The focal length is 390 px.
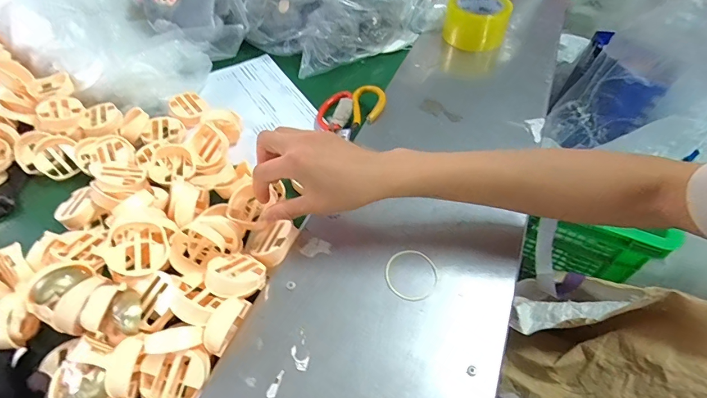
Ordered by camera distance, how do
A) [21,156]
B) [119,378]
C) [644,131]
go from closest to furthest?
[119,378]
[21,156]
[644,131]

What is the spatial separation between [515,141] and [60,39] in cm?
67.4

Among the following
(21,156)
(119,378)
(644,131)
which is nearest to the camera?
(119,378)

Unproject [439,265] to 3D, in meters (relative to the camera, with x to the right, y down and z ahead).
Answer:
(0.093, 0.071, 0.418)

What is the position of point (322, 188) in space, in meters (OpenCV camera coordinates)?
(-0.030, -0.010, 0.371)

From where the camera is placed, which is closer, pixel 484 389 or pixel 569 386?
pixel 484 389

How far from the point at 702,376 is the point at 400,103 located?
0.542 meters

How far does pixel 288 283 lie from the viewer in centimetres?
40.5

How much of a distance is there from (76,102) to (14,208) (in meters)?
0.168

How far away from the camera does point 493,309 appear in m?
0.384

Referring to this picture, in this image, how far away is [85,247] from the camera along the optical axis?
436mm

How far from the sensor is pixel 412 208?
1.487ft

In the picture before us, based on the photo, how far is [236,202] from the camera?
1.542ft

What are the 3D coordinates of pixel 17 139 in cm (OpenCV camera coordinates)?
(-45.3, -8.0, 52.4)

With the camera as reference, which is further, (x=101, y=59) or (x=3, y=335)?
(x=101, y=59)

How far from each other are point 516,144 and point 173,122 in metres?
0.497

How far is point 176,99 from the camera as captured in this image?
587 millimetres

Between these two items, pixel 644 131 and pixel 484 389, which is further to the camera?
pixel 644 131

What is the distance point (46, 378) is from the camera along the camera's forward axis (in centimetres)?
34.0

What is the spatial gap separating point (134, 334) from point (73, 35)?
0.465 m

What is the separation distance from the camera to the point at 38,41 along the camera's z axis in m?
0.575

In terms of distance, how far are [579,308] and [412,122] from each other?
44.1cm

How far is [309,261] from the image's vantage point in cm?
42.0
